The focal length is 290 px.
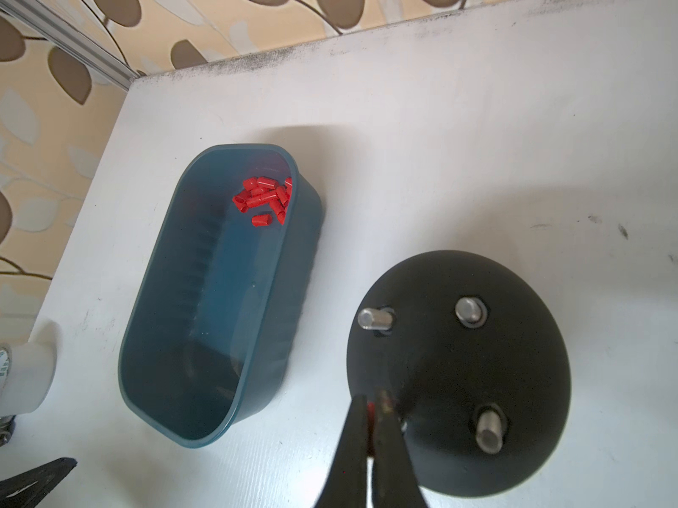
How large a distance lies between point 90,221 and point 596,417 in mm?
722

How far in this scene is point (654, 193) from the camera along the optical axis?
0.581 ft

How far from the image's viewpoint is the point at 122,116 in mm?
591

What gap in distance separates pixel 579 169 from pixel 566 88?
0.234ft

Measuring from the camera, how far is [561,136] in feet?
0.70

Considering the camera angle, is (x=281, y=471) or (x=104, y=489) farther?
(x=104, y=489)

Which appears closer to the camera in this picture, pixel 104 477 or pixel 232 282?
pixel 232 282

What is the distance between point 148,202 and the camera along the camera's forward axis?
47.3cm

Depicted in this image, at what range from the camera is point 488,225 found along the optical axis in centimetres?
22.5

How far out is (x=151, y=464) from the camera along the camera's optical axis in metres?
0.34

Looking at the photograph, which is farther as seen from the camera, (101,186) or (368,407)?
(101,186)

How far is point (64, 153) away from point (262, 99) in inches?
18.20

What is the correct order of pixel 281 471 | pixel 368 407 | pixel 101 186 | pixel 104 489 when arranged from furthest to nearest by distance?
pixel 101 186, pixel 104 489, pixel 281 471, pixel 368 407

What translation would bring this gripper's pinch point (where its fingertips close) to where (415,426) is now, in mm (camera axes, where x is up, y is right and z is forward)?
(-14, 20, 15)

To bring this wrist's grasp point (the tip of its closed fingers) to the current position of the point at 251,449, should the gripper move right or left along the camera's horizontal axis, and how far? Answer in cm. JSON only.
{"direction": "left", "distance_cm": 9.2}

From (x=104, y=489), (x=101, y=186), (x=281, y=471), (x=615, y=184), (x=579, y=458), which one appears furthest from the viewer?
(x=101, y=186)

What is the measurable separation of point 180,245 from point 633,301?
403 mm

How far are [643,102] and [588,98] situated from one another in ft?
0.12

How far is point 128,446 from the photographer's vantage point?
1.196ft

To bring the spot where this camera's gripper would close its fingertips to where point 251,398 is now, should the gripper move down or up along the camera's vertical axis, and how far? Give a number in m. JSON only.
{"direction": "down", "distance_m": 0.059}

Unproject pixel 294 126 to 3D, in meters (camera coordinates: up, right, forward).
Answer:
(0.149, -0.053, 0.361)

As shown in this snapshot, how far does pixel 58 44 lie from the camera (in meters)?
0.57

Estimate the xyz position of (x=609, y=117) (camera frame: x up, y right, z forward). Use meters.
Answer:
(0.099, 0.211, 0.200)

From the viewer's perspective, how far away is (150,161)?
50.0cm

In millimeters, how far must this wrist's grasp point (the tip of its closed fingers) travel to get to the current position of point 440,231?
182

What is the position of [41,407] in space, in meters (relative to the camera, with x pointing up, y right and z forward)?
(-0.210, -0.435, 0.472)

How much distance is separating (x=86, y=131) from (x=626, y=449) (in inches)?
34.95
